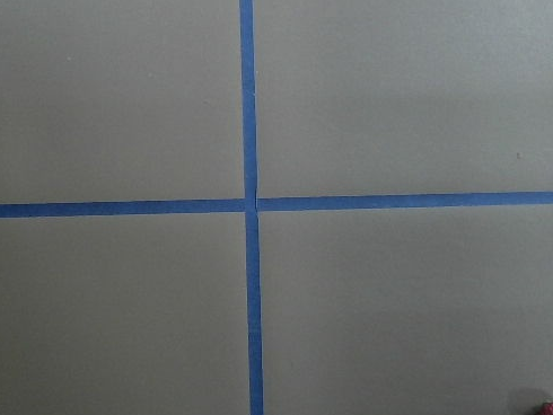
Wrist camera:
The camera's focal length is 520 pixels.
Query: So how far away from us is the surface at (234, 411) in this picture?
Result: 0.386 metres.
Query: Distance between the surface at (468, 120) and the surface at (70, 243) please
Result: Around 0.314 metres.
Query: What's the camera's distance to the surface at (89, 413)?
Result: Somewhere near 0.378 metres.
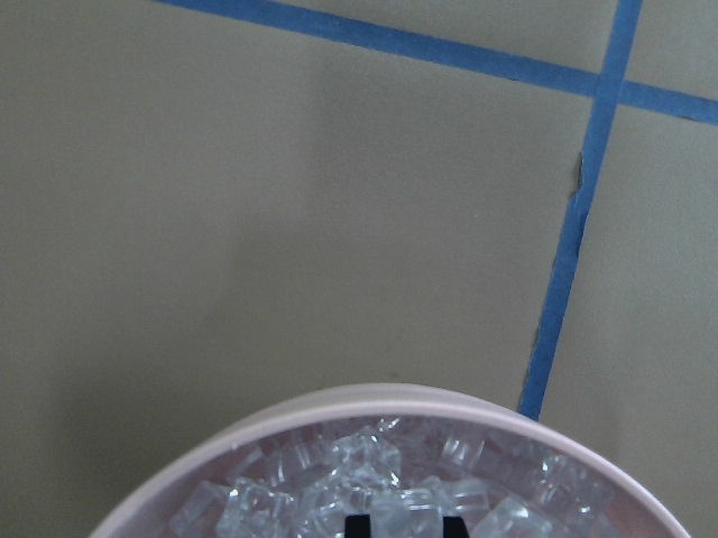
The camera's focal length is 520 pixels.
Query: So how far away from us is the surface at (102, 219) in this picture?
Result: 0.221 metres.
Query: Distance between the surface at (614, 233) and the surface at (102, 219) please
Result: Around 0.220 metres.
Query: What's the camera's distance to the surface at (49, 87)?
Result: Somewhere near 0.216 metres.
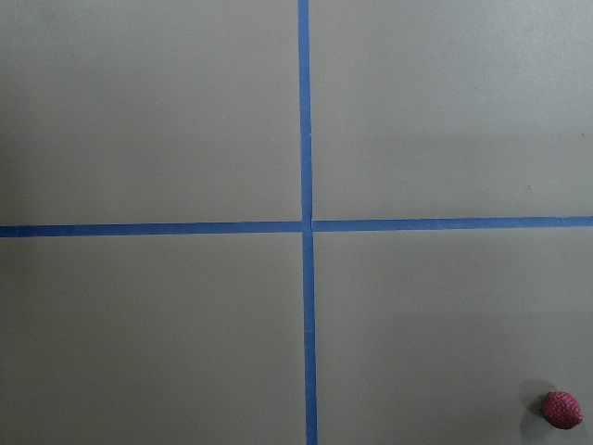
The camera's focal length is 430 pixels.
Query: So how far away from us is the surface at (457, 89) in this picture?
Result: 0.397 metres.
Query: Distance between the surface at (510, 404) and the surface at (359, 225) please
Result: Around 0.210 metres.
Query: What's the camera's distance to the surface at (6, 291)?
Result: Somewhere near 0.380 metres.
